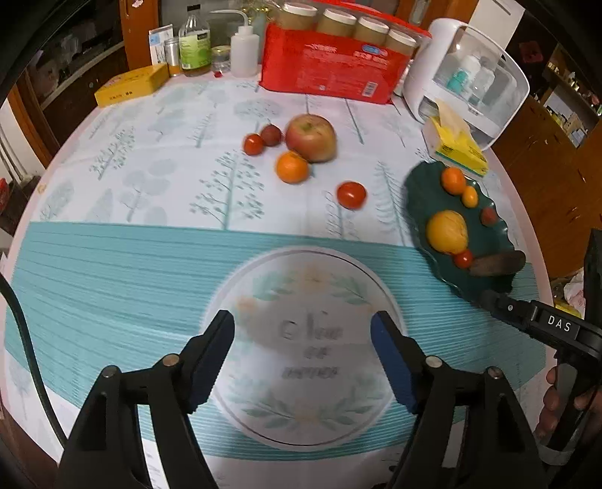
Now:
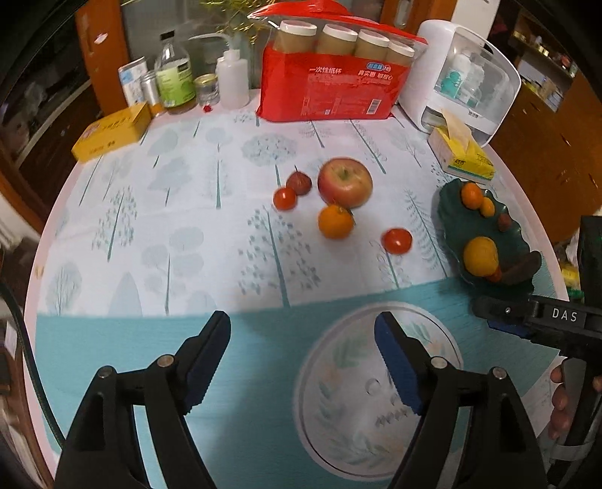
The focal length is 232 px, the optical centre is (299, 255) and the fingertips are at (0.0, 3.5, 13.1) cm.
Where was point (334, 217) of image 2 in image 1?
[288, 160]
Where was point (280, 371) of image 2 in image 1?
[198, 286]
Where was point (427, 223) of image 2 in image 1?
[394, 192]
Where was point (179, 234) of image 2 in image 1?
[158, 163]
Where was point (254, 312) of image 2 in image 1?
[195, 228]
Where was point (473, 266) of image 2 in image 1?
[436, 239]
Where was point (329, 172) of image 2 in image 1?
[295, 124]
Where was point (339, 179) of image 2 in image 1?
[301, 130]
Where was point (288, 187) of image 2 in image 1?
[258, 136]
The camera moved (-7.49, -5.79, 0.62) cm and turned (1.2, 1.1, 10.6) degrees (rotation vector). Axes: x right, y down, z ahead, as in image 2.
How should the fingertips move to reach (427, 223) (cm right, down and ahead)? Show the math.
In image 1: (394, 192)
Lens distortion: too large to triangulate
Depth ≈ 29.7 cm
Right of the camera ≈ 18.5 cm
Down from the camera ≈ -4.6 cm
Offset = (right, down, depth) - fingertips = (18.5, -4.6, 29.7) - (0.0, 3.5, 13.1) = (18.5, -8.1, 16.6) cm
If I closed now, would that point be between the fingertips? no
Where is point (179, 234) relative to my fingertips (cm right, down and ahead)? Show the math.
In image 1: (158, 163)
Lens distortion: too large to triangulate
Depth ≈ 25.3 cm
Right of the camera ≈ -14.6 cm
Down from the camera ≈ -2.6 cm
Offset = (right, down, depth) - fingertips = (-14.6, -2.6, 25.3) - (0.0, 3.5, 13.1) = (-14.6, -6.1, 12.2) cm
If I closed now, would that point be between the fingertips? no
